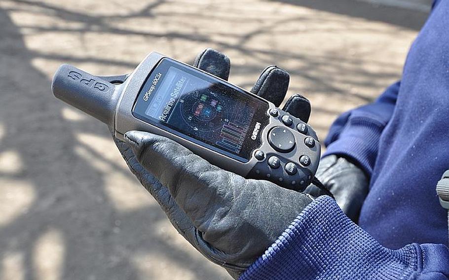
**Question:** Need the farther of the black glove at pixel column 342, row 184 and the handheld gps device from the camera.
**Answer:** The black glove

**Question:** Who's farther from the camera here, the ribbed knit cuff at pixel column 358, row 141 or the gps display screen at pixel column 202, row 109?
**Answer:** The ribbed knit cuff

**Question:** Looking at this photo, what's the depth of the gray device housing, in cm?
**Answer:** ~40.3 centimetres

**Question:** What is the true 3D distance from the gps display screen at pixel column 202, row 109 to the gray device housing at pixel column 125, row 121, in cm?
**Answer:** ~4.6 centimetres

